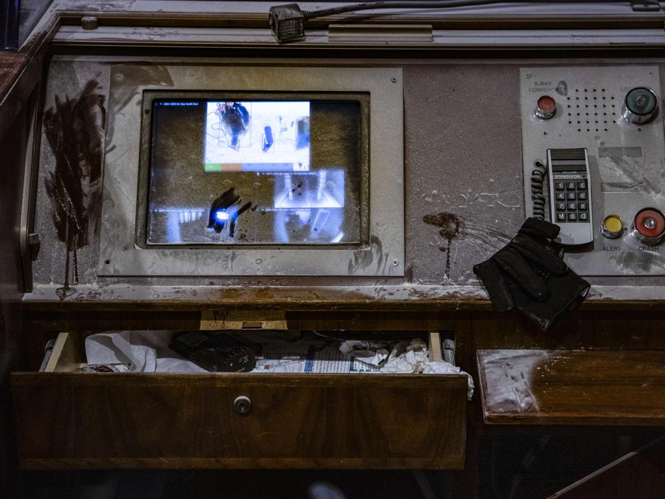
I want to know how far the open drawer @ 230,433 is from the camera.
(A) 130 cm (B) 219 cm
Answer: (A) 130 cm
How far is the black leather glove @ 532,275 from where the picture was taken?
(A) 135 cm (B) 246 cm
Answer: (A) 135 cm
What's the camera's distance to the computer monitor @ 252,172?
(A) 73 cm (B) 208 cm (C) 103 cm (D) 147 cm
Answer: (D) 147 cm
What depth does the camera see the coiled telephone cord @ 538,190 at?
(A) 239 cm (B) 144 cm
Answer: (B) 144 cm
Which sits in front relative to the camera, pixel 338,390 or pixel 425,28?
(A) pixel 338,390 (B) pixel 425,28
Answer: (A) pixel 338,390
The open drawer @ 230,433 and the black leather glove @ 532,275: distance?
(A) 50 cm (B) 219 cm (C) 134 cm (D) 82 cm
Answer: (A) 50 cm
